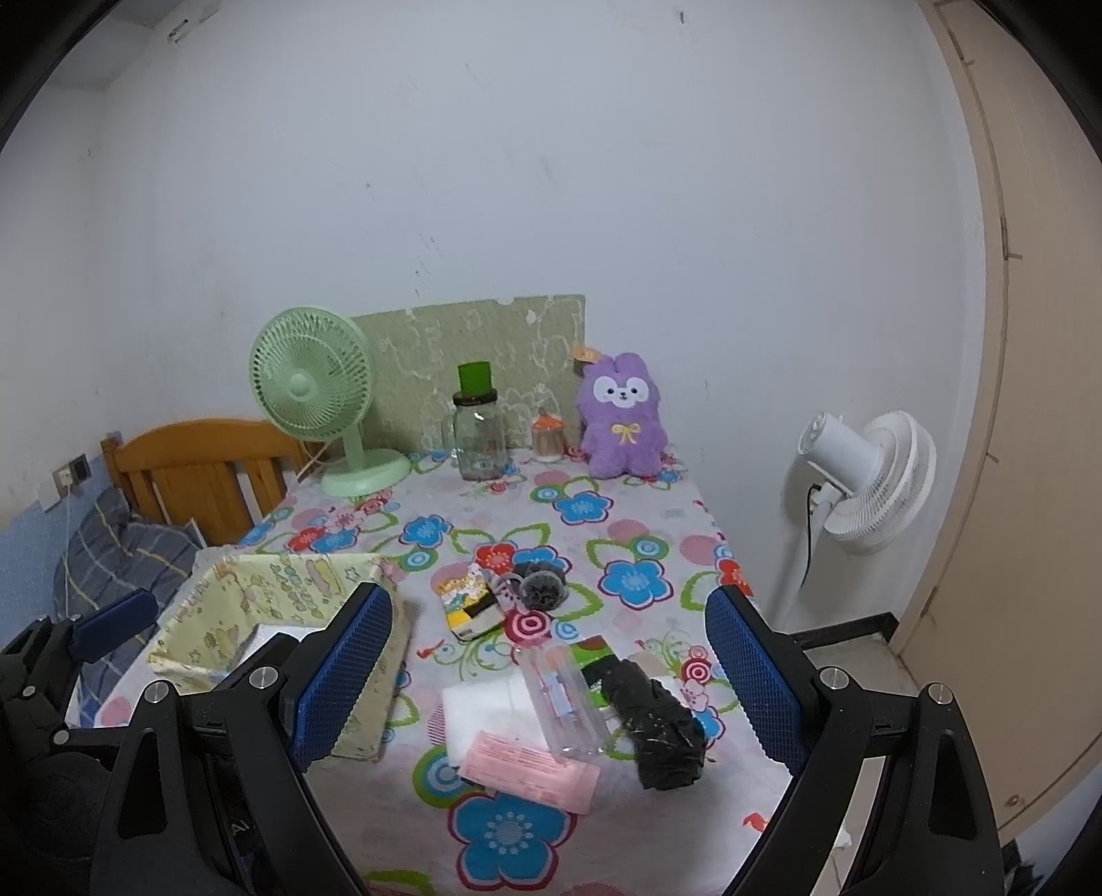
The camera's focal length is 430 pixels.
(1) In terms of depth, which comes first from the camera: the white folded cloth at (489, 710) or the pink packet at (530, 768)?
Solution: The pink packet, it seems.
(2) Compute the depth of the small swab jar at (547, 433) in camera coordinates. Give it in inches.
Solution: It's roughly 28.1 in from the lens.
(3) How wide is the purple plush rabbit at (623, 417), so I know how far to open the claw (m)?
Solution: Around 0.130 m across.
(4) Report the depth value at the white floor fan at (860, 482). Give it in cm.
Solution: Roughly 61.4 cm.
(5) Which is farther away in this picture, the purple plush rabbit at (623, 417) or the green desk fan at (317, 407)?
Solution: That's the purple plush rabbit.
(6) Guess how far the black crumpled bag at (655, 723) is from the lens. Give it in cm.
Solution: The black crumpled bag at (655, 723) sits about 23.6 cm away.
